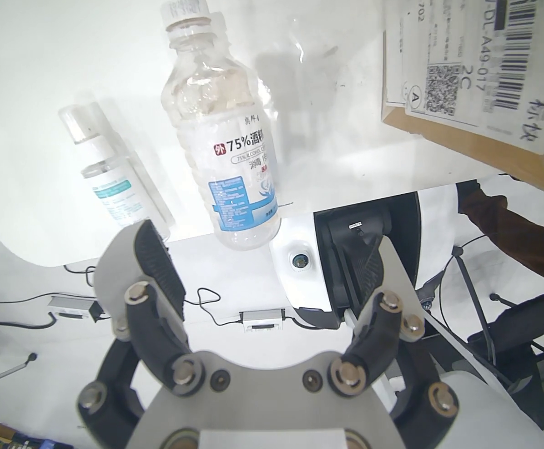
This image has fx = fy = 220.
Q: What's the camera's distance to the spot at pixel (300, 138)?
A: About 20.9 centimeters.
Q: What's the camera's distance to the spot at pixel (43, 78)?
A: About 16.2 centimeters.
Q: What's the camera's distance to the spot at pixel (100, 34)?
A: About 15.2 centimeters.
